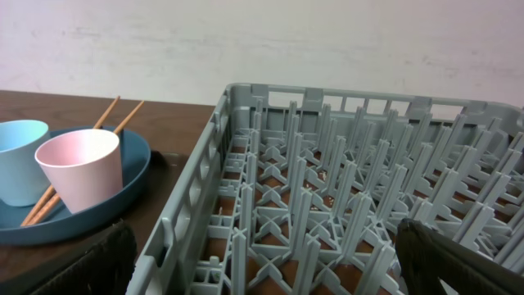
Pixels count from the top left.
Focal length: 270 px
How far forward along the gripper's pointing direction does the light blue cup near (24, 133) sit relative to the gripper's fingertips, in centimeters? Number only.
21.7
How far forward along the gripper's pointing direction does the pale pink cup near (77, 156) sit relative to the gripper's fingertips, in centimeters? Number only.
19.7
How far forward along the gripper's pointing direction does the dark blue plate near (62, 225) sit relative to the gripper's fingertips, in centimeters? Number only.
12.2
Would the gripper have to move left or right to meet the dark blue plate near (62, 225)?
left
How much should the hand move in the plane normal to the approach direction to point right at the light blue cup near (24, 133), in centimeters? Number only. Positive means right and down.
[-28.1, 4.6]
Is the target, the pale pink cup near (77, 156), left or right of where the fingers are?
left
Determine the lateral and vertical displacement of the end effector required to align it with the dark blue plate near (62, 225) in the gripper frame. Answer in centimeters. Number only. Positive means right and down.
[-18.7, 10.1]
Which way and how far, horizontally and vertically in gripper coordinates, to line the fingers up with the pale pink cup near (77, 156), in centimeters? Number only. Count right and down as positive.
[-21.1, 6.6]
